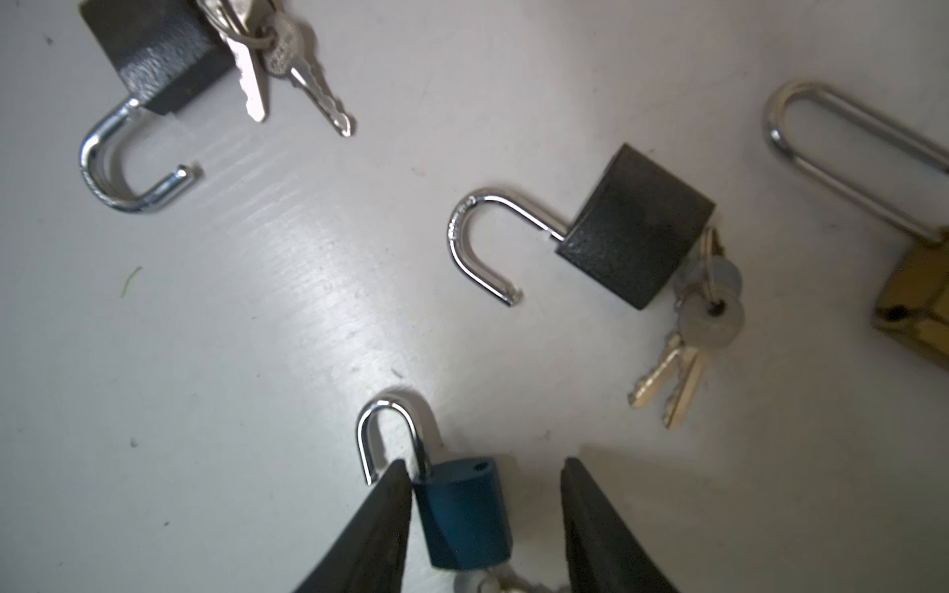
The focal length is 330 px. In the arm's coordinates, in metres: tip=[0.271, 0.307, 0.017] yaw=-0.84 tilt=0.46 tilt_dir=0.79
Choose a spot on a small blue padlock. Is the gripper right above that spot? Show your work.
Small blue padlock: at (459, 497)
Going straight down, the gripper lands at: (482, 477)
Gap right in the image ≈ -0.007 m
Gap up in the image ≈ -0.005 m
Image right, in the arm's axes = (cos(yaw), sin(yaw)) = (cos(-0.84), sin(-0.84)) = (0.667, -0.745)
Image up, in the arm's axes = (-sin(yaw), cos(yaw)) = (0.745, 0.667)
Move = gap right × image right + gap up × image up = -0.007 × (0.667, -0.745) + (-0.005) × (0.745, 0.667) = (-0.008, 0.002) m
Target = tip + move = (0.271, 0.307) + (-0.008, 0.002) = (0.263, 0.309) m
Length of the move = √((-0.008)² + 0.002²) = 0.008 m
Lined up (within 0.02 m)? 0.008 < 0.02, so yes
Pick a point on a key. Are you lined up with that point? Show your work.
Key: at (284, 60)
Going straight down, the gripper lands at: (482, 477)
Gap right in the image ≈ -0.060 m
Gap up in the image ≈ 0.114 m
Image right, in the arm's axes = (cos(yaw), sin(yaw)) = (cos(-0.84), sin(-0.84)) = (0.667, -0.745)
Image up, in the arm's axes = (-sin(yaw), cos(yaw)) = (0.745, 0.667)
Move = gap right × image right + gap up × image up = -0.060 × (0.667, -0.745) + 0.114 × (0.745, 0.667) = (0.045, 0.121) m
Target = tip + move = (0.271, 0.307) + (0.045, 0.121) = (0.316, 0.428) m
Length of the move = √(0.045² + 0.121²) = 0.129 m
Lined up (within 0.02 m)? 0.129 ≥ 0.02, so no
